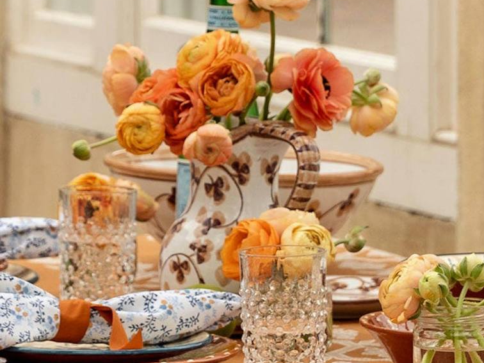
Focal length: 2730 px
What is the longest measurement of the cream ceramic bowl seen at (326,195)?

roughly 0.30 meters

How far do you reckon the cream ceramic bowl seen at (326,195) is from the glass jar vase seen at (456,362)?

roughly 0.69 meters

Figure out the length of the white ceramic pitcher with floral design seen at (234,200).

roughly 0.21 meters

